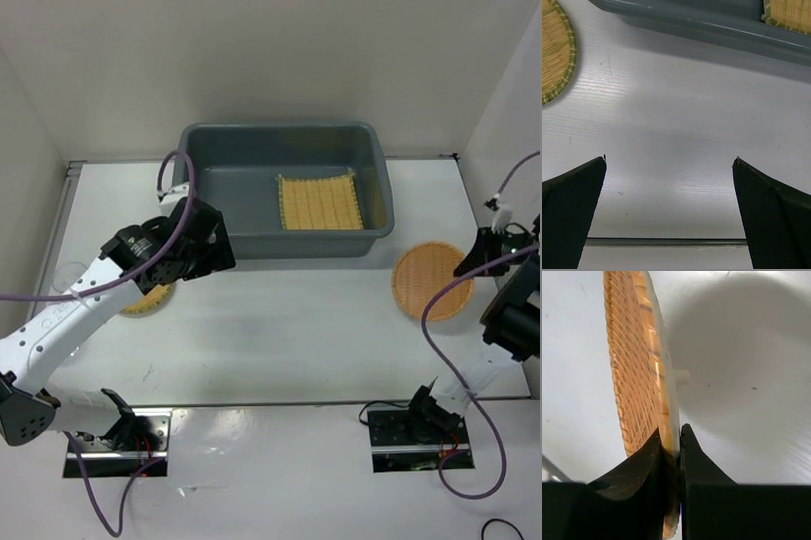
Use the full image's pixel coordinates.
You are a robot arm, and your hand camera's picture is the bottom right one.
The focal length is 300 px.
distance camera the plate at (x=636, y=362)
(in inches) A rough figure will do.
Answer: Roughly 7 inches
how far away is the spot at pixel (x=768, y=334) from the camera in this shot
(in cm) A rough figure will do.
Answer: Roughly 23 centimetres
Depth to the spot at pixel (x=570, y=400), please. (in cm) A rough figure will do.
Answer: Roughly 38 centimetres
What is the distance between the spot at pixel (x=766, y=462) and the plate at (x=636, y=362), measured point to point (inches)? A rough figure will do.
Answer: Roughly 6 inches
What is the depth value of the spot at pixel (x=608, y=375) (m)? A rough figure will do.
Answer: Roughly 0.33 metres
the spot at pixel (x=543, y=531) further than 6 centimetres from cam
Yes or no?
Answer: No
